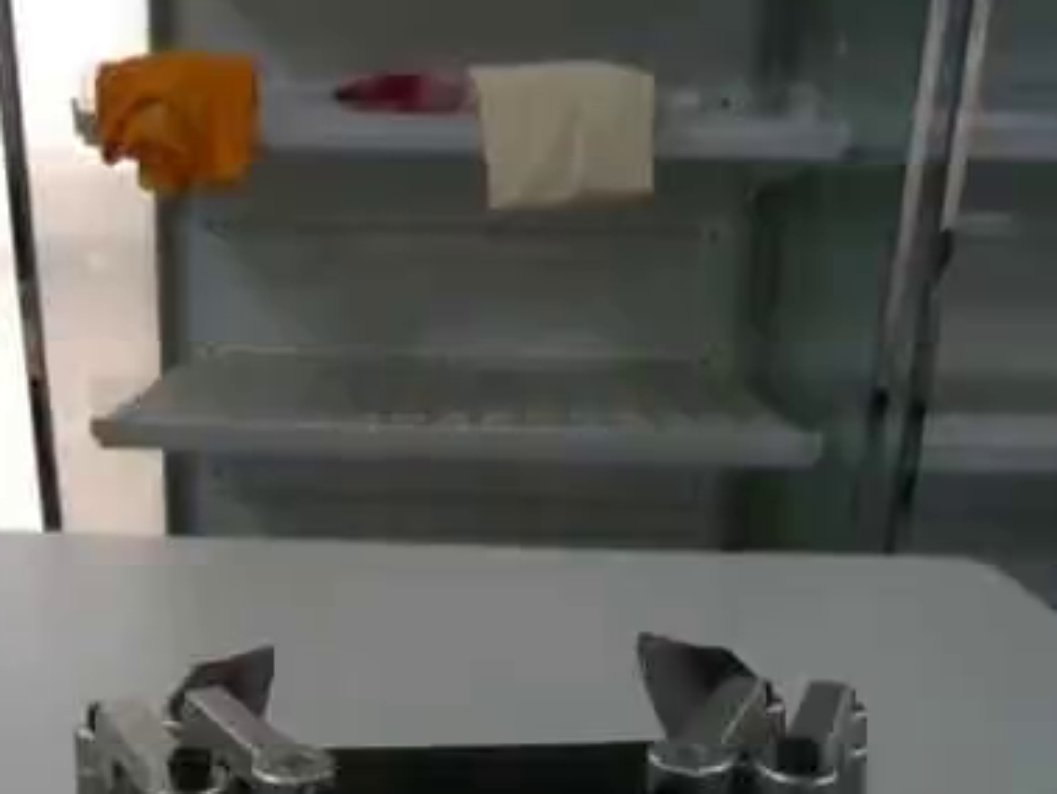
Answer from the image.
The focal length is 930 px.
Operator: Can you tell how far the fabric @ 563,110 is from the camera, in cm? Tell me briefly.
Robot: Close to 104.4 centimeters.
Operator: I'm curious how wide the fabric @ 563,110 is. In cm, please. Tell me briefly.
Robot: The fabric @ 563,110: about 19.0 centimeters.
